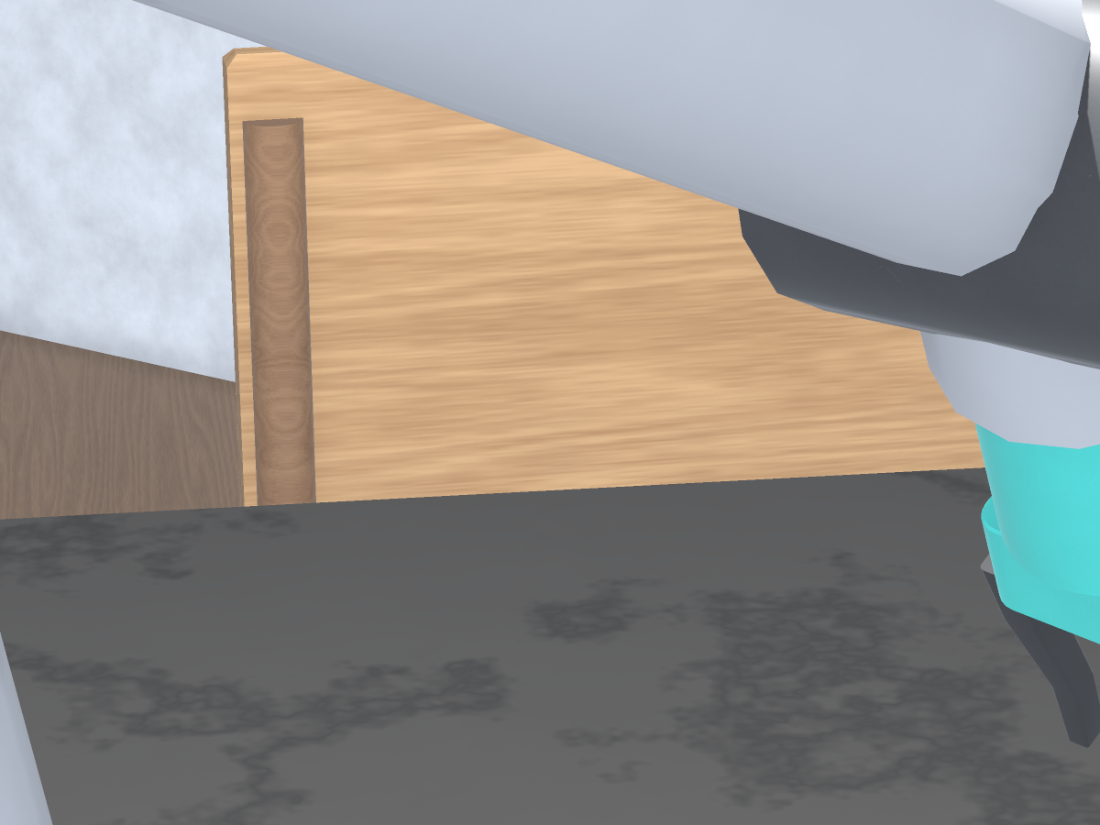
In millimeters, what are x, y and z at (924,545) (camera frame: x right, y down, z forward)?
(149, 53, 1581)

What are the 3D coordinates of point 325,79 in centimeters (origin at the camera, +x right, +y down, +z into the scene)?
(-10.2, -15.2, 181.5)

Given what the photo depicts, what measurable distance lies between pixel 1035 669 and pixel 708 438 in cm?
46.4

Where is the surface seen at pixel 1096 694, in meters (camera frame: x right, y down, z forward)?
(0.162, 0.084, 1.180)

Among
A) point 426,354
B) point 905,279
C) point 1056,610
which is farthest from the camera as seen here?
point 426,354

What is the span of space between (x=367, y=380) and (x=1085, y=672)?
29.12 inches

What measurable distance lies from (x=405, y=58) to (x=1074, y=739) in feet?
1.55

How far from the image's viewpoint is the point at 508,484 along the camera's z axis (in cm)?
189.3

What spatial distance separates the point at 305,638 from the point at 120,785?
5.66 inches

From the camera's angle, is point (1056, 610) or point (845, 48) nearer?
point (845, 48)

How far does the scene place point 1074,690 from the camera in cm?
116.9

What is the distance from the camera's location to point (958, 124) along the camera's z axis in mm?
897

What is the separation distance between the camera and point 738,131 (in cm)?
85.4

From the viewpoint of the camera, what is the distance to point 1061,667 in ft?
3.82

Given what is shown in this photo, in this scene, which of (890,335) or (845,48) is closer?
(845,48)

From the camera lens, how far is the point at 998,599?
115.3 centimetres

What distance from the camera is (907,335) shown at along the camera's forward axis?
74.98 inches

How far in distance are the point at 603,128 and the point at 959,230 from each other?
0.12 meters

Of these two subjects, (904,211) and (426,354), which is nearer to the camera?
(904,211)

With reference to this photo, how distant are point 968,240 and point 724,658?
55.4 cm

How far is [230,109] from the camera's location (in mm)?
1811

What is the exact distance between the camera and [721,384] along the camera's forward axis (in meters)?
1.90

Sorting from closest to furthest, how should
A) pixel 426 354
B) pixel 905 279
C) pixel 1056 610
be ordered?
pixel 905 279, pixel 1056 610, pixel 426 354
